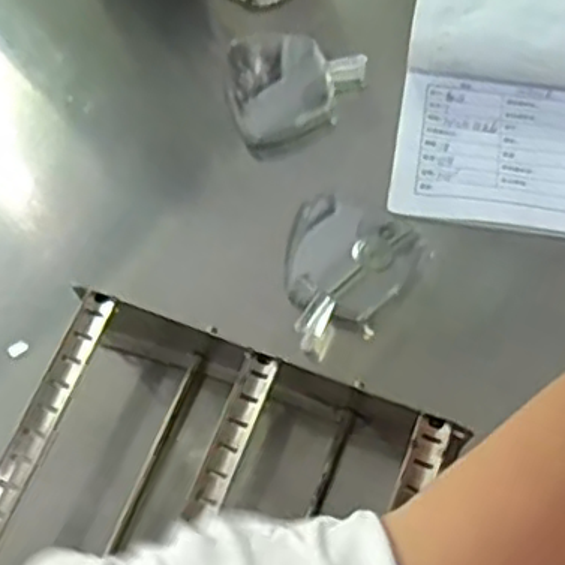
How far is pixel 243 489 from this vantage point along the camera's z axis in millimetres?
428

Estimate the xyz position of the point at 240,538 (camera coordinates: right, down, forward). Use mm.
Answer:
(-12, 79, 269)

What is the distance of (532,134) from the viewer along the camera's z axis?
507 millimetres

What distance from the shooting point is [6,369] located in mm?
481

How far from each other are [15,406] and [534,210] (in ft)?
1.017

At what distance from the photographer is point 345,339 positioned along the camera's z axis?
1.568 ft

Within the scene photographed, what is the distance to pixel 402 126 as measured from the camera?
521mm

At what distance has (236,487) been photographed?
42.8 cm

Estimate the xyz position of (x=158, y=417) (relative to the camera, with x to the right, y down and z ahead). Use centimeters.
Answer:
(-6.5, 7.1, 46.3)

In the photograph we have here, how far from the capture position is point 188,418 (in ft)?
1.517

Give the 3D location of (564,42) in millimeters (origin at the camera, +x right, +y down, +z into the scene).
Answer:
(172, -147, 496)

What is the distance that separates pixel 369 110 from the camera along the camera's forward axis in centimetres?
53.6

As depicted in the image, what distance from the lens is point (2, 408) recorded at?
0.473m

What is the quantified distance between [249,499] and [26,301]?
0.563 feet

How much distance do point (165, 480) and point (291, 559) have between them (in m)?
0.205
